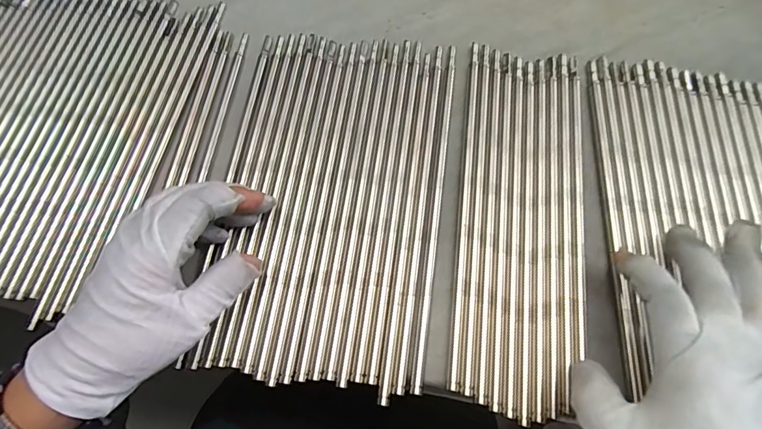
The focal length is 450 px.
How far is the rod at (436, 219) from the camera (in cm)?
29.1
